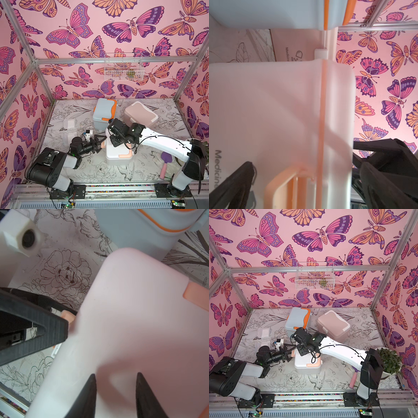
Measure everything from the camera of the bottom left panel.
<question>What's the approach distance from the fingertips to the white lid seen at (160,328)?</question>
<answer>1.9 centimetres.</answer>
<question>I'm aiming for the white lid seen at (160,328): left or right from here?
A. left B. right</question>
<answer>B</answer>
